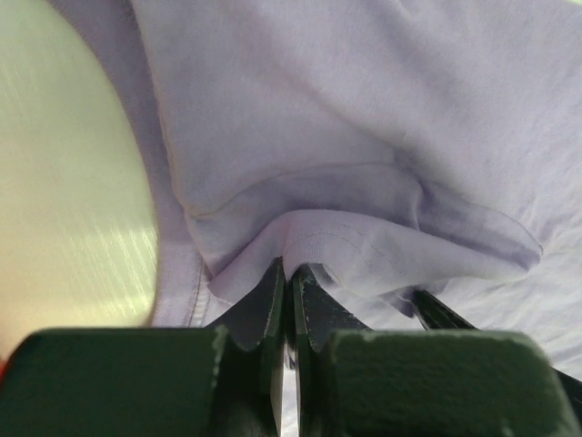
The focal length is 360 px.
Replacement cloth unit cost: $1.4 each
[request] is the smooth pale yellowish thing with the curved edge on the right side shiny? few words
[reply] It's on the left, slightly shiny
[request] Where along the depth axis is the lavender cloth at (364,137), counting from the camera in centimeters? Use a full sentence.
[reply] Seen from the camera, the lavender cloth at (364,137) lies at a depth of 15.1 cm.
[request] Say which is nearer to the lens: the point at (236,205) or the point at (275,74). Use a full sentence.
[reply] Weighing the point at (236,205) against the point at (275,74) for camera distance, the nearer is the point at (275,74).
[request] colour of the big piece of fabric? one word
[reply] Lavender
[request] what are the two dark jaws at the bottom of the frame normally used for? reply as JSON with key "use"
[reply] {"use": "gripping and picking up objects"}
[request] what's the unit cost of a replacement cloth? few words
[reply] $1.4 each
